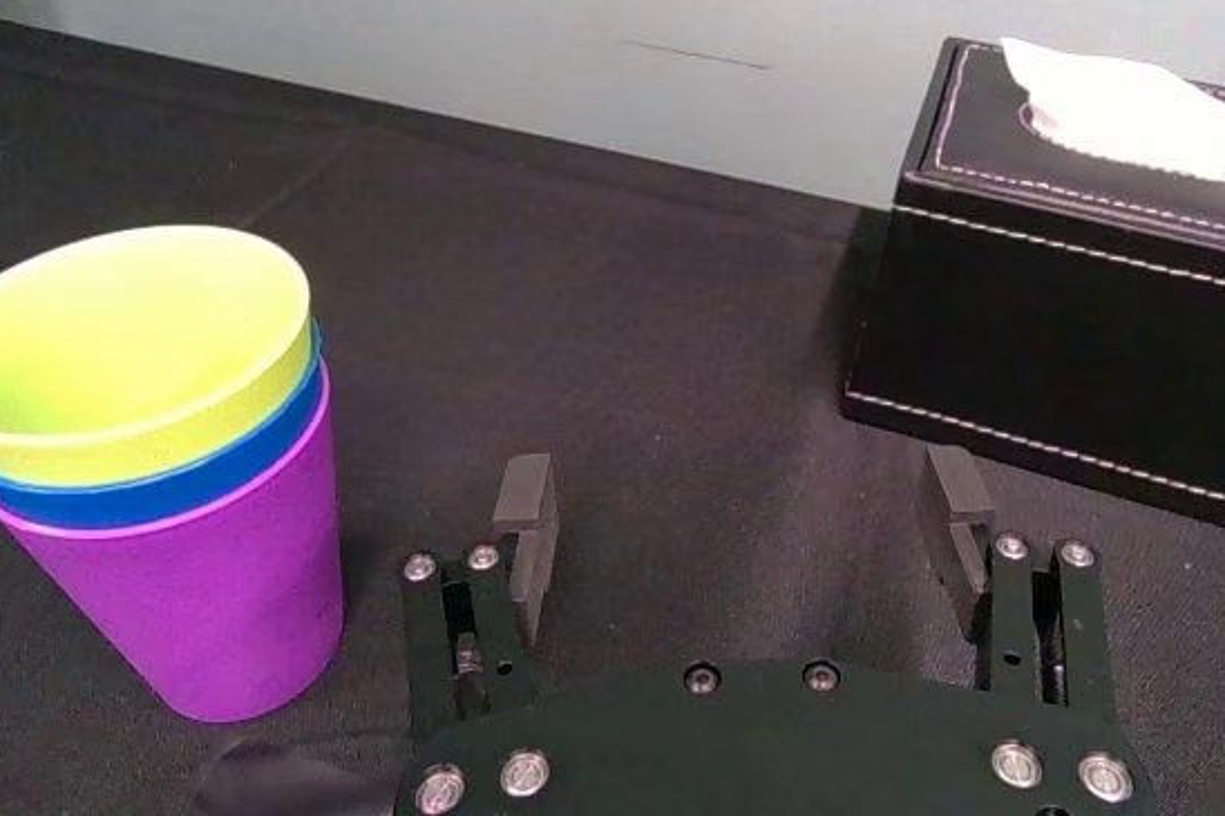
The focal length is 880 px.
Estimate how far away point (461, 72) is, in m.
0.773
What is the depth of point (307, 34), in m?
0.807
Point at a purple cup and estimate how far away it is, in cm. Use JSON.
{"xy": [217, 598], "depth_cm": 17.0}
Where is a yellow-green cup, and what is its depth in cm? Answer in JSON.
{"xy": [124, 352], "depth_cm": 19.0}
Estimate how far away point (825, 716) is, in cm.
11.8
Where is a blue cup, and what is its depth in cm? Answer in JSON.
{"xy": [139, 501], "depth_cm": 14.8}
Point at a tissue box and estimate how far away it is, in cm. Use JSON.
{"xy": [1156, 336], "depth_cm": 24.9}
